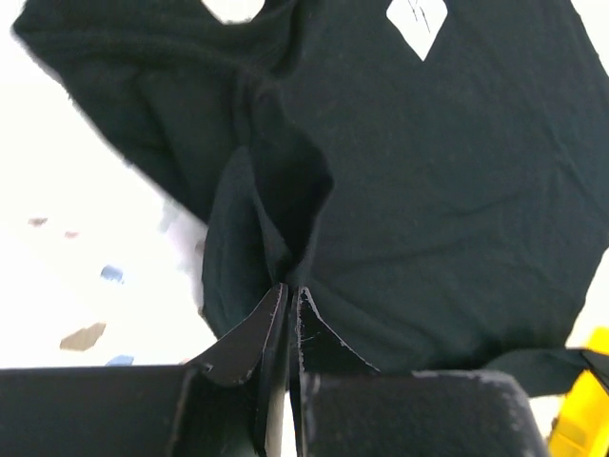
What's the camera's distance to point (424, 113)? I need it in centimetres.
30.4 centimetres
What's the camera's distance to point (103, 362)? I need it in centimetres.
21.0 centimetres
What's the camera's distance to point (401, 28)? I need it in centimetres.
27.7 centimetres
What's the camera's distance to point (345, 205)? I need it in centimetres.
27.8 centimetres
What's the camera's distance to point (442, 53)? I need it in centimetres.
30.3 centimetres
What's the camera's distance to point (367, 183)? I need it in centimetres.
28.5 centimetres
